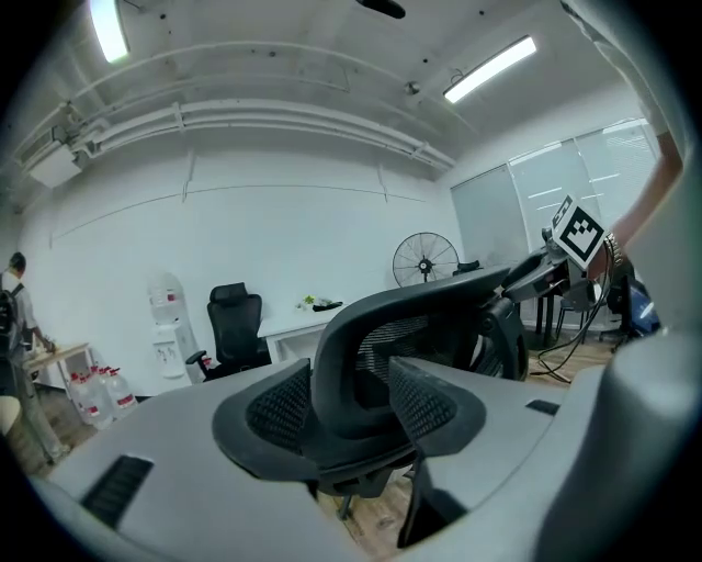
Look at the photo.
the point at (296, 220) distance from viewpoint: 184 cm
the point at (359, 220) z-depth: 222 cm
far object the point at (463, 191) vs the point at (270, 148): the point at (463, 191)
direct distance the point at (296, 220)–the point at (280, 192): 41 cm
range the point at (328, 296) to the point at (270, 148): 212 cm
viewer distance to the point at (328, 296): 195 cm
